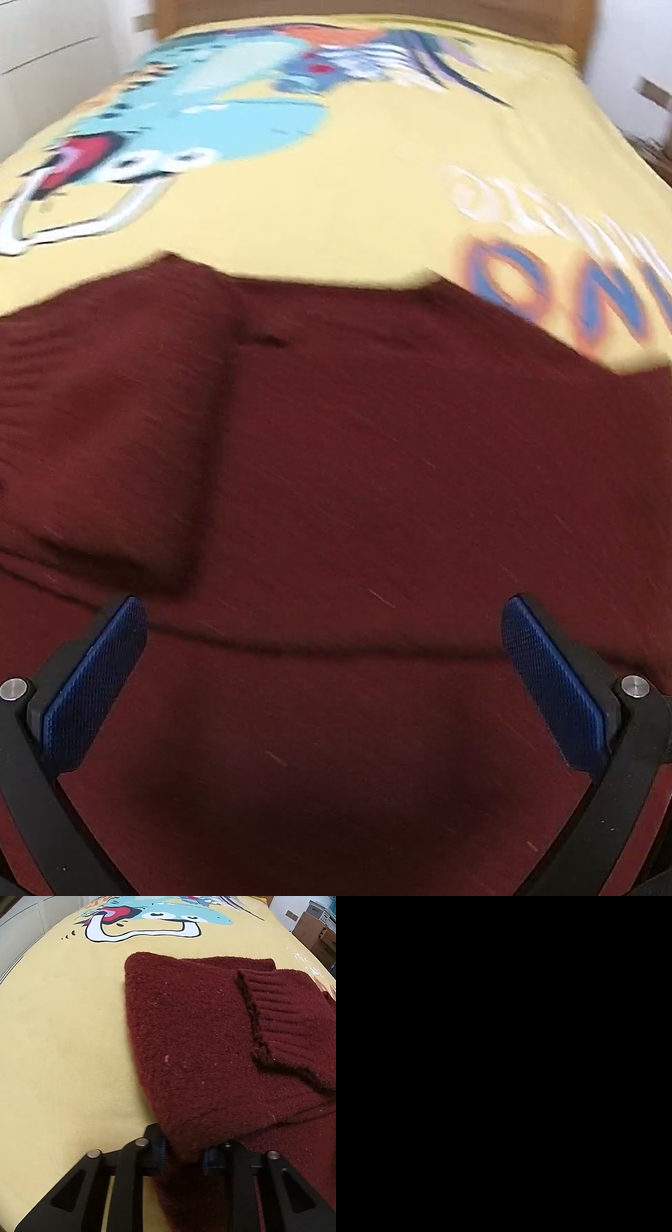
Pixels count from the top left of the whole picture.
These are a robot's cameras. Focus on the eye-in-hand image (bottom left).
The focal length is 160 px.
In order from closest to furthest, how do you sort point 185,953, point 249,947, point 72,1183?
1. point 72,1183
2. point 185,953
3. point 249,947

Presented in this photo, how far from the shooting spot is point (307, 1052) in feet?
0.32

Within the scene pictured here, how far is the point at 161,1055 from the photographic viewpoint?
103 mm

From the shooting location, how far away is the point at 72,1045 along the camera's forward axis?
13.6 cm

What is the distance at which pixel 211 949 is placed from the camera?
0.695 feet

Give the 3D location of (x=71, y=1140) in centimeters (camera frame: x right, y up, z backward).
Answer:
(-8.0, -6.0, -10.3)

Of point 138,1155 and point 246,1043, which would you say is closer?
point 138,1155

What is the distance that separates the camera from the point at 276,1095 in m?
0.10

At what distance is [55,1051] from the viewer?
0.13 m

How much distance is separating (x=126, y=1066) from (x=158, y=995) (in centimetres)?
6.2

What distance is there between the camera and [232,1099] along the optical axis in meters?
0.10

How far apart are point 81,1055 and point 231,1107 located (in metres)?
0.13

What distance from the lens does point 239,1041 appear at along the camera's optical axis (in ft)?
0.38

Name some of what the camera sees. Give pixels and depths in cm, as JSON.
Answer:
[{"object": "maroon knitted sweater", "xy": [207, 1051], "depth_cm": 10.9}]

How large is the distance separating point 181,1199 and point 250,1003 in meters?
0.16

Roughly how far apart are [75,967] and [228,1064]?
24.1 cm

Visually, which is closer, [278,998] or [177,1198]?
[177,1198]

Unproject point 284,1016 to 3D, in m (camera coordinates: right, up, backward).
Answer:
(0.098, 0.043, -0.107)
